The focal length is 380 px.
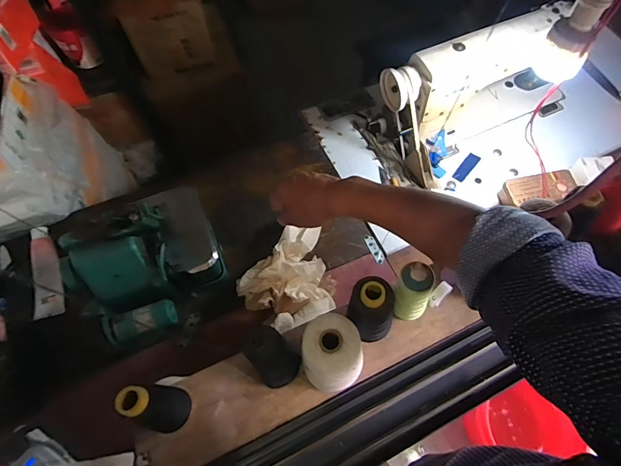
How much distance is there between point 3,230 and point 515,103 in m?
1.231

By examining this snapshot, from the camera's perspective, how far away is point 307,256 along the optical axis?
78.4 centimetres

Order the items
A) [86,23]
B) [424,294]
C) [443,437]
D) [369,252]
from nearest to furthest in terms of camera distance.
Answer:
1. [424,294]
2. [369,252]
3. [86,23]
4. [443,437]

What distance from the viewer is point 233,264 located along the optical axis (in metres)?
0.800

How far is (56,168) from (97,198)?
217 millimetres

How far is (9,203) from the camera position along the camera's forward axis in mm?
757

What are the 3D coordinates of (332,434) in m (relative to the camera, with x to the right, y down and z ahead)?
(0.027, 0.242, 0.462)

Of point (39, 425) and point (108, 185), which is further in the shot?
point (108, 185)

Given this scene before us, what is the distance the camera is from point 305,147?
3.118ft

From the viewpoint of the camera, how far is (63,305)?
2.576 ft

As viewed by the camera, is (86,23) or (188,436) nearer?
(188,436)

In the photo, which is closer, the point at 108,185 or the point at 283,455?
the point at 283,455

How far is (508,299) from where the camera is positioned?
306mm

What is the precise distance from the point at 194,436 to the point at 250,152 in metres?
1.484

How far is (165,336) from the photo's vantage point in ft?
2.412

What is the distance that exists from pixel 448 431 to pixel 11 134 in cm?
138.3

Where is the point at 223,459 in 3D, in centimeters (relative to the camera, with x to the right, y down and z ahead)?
(-9.7, 25.7, 44.7)

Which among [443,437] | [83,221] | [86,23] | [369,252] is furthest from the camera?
[443,437]

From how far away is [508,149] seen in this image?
3.072ft

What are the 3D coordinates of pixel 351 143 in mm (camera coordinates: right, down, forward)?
(103, -221, 945)

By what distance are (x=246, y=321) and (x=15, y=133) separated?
0.565m

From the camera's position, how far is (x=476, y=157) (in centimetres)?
91.6

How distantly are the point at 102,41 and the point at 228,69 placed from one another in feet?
1.792
